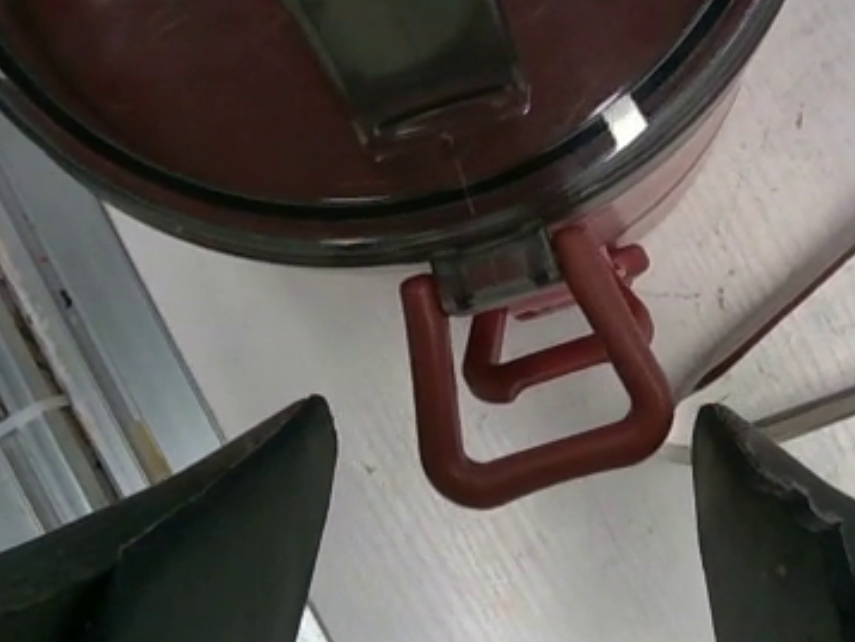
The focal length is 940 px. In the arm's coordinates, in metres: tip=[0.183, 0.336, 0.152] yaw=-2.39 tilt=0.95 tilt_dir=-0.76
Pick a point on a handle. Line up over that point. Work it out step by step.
Handle: at (614, 447)
Spot straight below the gripper: (569, 398)
Error right in the picture ≈ 0.017 m
Error up in the picture ≈ -0.002 m
Picture right, in the arm's axes = (cos(yaw), sin(yaw)) = (cos(-2.39), sin(-2.39)) = (-0.731, -0.683)
Picture up, in the arm's axes = (-sin(yaw), cos(yaw)) = (0.683, -0.731)
Move = error right × picture right + error up × picture up = 0.017 × (-0.731, -0.683) + (-0.002) × (0.683, -0.731) = (-0.014, -0.010) m
Target = tip + move = (0.183, 0.336) + (-0.014, -0.010) = (0.169, 0.326) m
Distance to move = √((-0.014)² + (-0.010)²) = 0.017 m
Already lined up (within 0.02 m)? 0.017 < 0.02, so yes
